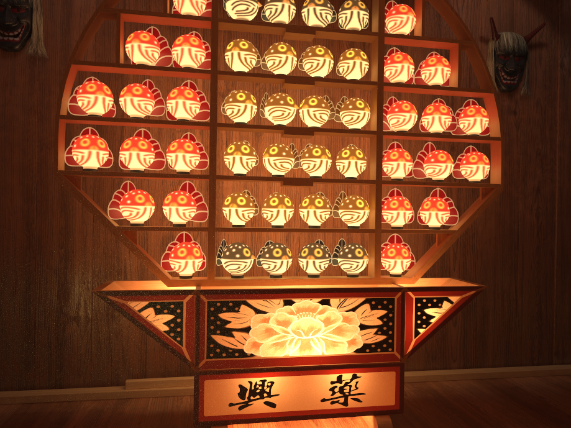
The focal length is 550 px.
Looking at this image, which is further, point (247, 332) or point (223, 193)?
point (223, 193)

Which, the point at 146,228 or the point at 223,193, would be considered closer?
the point at 146,228

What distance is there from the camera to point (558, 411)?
2529 mm

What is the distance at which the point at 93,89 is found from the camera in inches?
89.3

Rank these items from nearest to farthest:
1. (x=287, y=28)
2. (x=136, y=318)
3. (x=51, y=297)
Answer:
(x=136, y=318) < (x=287, y=28) < (x=51, y=297)

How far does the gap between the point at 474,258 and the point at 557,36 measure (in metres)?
1.45

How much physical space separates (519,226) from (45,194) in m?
2.63

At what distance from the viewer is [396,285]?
239cm

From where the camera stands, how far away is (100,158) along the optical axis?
2295 mm

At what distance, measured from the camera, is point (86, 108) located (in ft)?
7.51

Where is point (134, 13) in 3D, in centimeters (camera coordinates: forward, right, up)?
(230, -61, 81)

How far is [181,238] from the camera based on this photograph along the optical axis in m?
2.44

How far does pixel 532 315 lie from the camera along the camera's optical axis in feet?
10.6

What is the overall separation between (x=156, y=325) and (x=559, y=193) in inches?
97.3

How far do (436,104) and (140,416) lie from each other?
1.97 meters

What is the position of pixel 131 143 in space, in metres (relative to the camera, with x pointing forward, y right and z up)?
(2.29, -0.62, 0.29)

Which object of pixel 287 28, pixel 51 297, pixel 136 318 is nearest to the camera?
pixel 136 318

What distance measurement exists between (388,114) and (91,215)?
158 centimetres

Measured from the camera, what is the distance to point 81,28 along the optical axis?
2.88m

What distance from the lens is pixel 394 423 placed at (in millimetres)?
2403

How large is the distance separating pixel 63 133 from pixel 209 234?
2.36ft

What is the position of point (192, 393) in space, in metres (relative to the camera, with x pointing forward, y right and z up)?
(2.82, -0.47, -0.91)

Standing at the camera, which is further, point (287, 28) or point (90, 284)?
point (90, 284)
